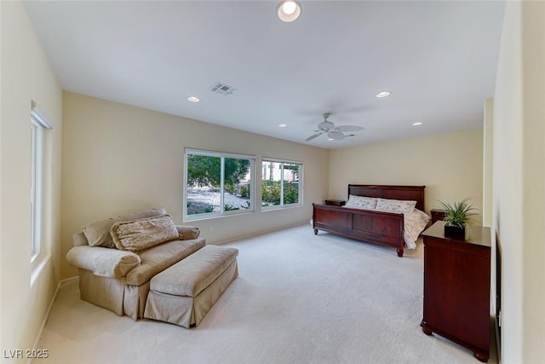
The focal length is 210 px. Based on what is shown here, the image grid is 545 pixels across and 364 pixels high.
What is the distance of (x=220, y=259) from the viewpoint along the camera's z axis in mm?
2438

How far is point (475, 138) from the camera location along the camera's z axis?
4613 mm

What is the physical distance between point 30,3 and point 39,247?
2.19 meters

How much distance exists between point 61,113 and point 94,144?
475mm

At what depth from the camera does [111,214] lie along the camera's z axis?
3061 millimetres

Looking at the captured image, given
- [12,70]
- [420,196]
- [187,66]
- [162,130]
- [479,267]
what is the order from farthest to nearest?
[420,196], [162,130], [187,66], [479,267], [12,70]

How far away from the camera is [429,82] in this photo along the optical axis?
239 cm

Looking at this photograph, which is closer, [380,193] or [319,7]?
[319,7]

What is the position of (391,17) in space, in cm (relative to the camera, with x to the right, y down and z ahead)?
(82, -114, 145)

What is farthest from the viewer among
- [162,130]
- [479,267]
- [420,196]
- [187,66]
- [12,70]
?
[420,196]

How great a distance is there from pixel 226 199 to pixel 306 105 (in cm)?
262

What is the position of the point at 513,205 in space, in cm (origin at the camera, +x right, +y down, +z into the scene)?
(114, 11, 99)

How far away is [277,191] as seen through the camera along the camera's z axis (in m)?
5.85

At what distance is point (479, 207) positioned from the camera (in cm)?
462

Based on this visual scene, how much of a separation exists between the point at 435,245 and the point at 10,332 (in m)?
3.06

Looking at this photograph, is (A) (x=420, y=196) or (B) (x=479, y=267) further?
(A) (x=420, y=196)

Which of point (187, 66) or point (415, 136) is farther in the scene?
point (415, 136)

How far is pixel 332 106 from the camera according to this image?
3.19 meters

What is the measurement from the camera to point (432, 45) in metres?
1.74

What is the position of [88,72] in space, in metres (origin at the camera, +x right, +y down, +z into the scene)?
(-1.98, -1.17, 2.25)

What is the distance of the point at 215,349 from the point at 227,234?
2868mm

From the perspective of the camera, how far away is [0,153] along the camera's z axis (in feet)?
3.78

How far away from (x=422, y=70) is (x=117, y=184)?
13.5 ft
